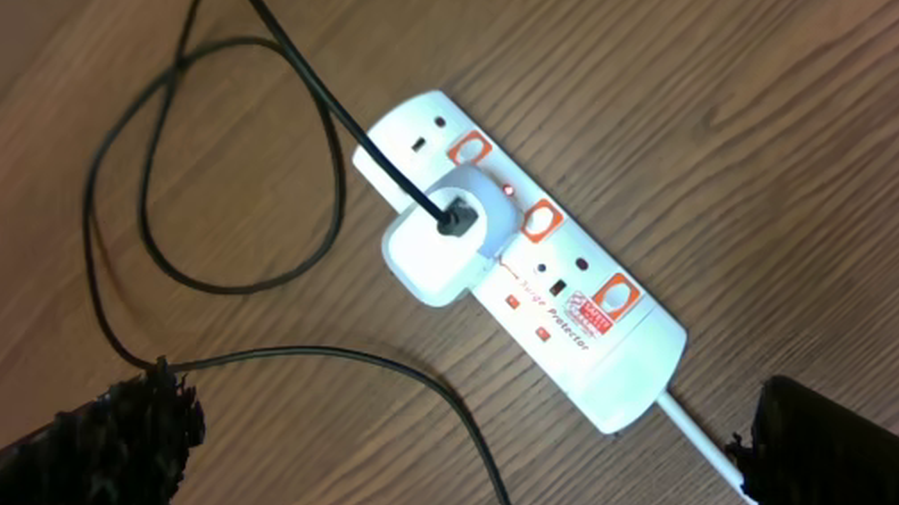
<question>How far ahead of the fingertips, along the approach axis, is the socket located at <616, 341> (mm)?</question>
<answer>Approximately 156 mm</answer>
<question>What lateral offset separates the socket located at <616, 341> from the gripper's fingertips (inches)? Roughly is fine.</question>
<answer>3 in right</answer>
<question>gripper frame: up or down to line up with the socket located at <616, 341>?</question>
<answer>Down</answer>
